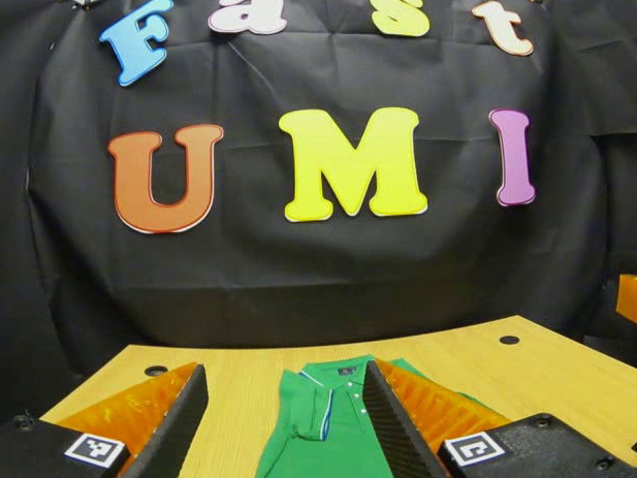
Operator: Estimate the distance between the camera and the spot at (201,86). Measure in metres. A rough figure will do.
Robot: 0.75 metres
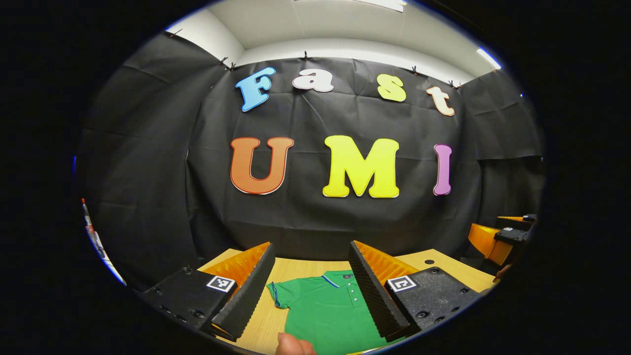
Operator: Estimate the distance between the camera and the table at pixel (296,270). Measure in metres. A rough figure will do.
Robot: 0.53 metres
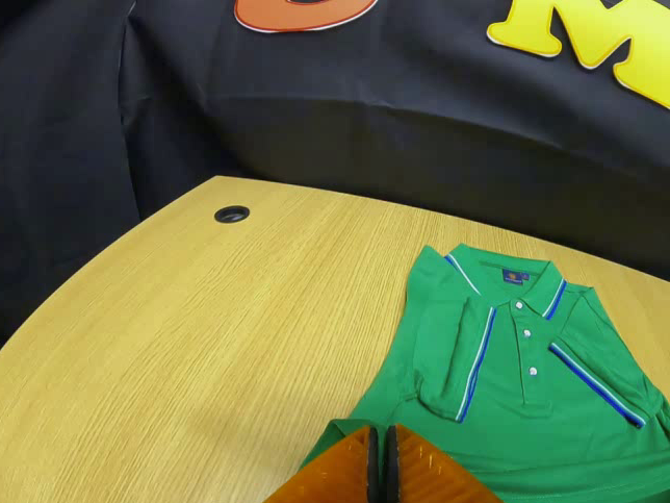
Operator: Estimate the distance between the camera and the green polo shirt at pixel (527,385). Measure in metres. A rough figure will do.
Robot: 0.23 metres
